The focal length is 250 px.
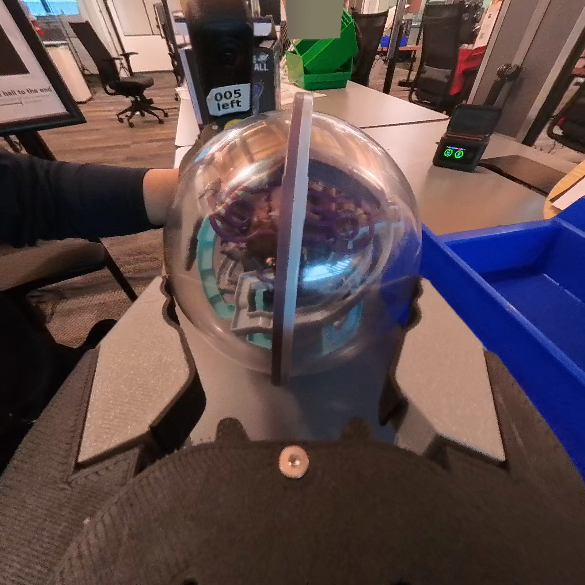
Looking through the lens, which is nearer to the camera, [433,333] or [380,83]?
[433,333]

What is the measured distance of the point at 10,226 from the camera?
1.003ft

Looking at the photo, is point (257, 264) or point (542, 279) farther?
point (542, 279)

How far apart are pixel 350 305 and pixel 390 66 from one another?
9.867ft

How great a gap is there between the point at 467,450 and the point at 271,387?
0.154m

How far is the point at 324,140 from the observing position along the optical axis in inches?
4.33

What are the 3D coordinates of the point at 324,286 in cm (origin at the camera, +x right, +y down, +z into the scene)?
(1.3, -0.2, 10.1)

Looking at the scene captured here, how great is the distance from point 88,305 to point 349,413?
1.502 meters

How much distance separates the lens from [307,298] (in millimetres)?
101

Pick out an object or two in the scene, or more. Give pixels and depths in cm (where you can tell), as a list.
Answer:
- teal curved track (208, 275): 10.8 cm
- grey tabletop (412, 176)
- dark sleeve (72, 195): 31.8 cm
- blue bin (507, 284): 26.4 cm

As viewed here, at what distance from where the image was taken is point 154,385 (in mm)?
69

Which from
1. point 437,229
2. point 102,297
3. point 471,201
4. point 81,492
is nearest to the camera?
point 81,492

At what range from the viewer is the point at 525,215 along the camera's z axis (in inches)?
14.06

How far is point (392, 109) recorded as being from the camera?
0.785 meters

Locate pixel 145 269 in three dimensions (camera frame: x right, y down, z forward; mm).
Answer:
(-844, -130, 1418)

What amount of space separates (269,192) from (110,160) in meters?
3.430

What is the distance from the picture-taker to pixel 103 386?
68mm

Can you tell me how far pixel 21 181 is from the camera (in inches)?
11.80
